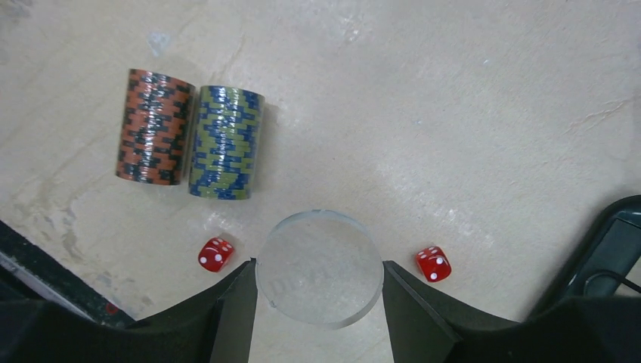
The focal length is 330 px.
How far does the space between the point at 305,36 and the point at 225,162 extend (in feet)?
0.336

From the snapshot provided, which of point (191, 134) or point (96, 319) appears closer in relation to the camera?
point (191, 134)

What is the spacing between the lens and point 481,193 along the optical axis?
0.220m

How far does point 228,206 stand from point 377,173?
0.353 ft

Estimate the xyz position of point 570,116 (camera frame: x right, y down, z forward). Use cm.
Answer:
(16.0, -4.5, 21.3)

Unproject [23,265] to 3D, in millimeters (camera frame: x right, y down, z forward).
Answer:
(-233, 61, 249)

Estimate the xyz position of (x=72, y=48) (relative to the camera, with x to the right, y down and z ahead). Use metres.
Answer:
(-0.184, -0.099, 0.235)

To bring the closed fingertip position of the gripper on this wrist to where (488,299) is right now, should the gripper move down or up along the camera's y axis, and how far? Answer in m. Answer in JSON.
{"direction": "down", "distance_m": 0.042}

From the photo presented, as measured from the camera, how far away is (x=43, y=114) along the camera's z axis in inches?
9.45

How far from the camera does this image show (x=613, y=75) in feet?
0.686

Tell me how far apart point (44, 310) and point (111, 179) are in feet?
0.791

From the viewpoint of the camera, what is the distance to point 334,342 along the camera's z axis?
0.235m

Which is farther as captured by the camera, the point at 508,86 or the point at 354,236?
the point at 508,86

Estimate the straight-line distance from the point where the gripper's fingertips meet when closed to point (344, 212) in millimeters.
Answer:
85

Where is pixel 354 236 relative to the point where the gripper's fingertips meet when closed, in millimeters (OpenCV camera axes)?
(14, -15, -13)

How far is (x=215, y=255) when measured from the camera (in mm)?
219

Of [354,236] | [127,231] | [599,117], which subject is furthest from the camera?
[127,231]

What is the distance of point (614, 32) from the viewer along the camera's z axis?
207 millimetres

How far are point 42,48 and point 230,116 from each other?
168mm

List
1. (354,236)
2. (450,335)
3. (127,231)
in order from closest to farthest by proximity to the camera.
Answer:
(450,335) → (354,236) → (127,231)

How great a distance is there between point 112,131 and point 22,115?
2.81 inches

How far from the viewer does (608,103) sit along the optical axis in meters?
0.210

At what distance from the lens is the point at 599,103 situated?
0.692ft

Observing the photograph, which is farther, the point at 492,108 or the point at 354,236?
the point at 492,108

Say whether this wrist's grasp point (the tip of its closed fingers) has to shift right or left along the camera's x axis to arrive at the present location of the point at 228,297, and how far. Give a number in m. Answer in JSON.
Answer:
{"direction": "left", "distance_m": 0.025}

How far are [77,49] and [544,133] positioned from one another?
33.1 cm

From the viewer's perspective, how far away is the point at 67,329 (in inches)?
1.51
